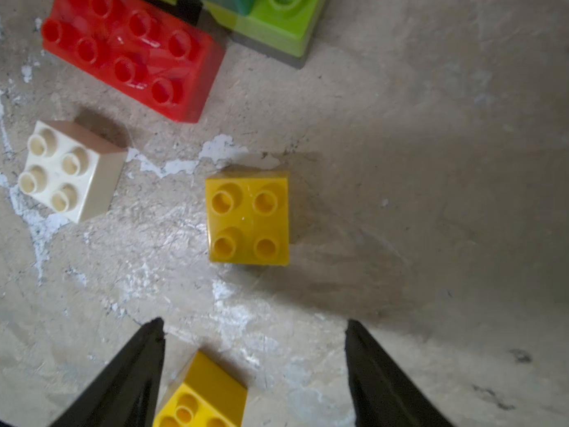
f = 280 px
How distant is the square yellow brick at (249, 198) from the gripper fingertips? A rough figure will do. 4 cm
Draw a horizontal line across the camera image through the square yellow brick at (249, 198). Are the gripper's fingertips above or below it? below
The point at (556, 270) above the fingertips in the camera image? yes
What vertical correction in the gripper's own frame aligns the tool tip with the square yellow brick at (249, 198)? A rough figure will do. up by 4 cm
